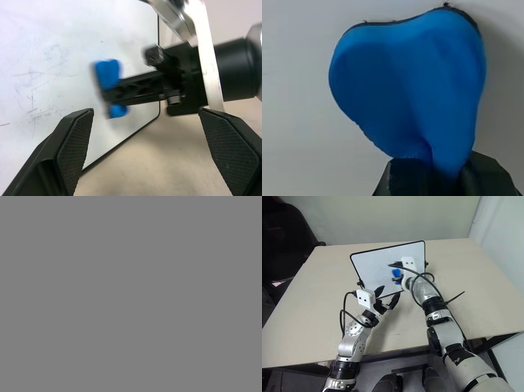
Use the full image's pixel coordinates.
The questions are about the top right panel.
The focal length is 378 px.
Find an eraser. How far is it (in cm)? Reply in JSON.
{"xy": [409, 83], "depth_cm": 8.0}
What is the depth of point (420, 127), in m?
0.084
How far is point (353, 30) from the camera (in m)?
0.085
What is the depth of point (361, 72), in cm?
8.1
